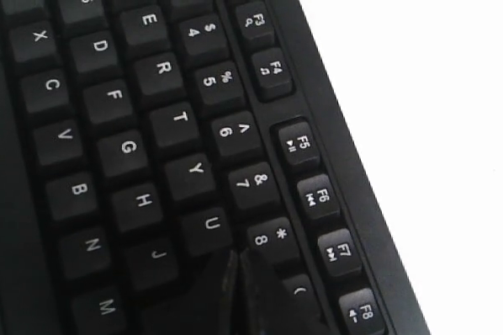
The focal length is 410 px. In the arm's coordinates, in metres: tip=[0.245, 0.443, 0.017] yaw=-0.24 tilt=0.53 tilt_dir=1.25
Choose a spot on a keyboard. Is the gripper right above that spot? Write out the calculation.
Keyboard: pixel (146, 136)
Spot straight below the gripper: (236, 299)
Gap right in the picture ~ -0.030 m
Gap up in the picture ~ 0.052 m
Picture right, in the arm's axes = (cos(yaw), sin(yaw)) = (cos(-0.24), sin(-0.24)) = (0.971, -0.238)
Picture up, in the arm's axes = (-sin(yaw), cos(yaw)) = (0.238, 0.971)
Move = gap right * picture right + gap up * picture up = -0.030 * (0.971, -0.238) + 0.052 * (0.238, 0.971) = (-0.017, 0.058) m
Goal = tip + move = (0.245, 0.443) + (-0.017, 0.058) = (0.228, 0.501) m
Distance to move = sqrt((-0.017)**2 + 0.058**2) = 0.060 m
Lined up (within 0.02 m)? 0.060 >= 0.02, so no
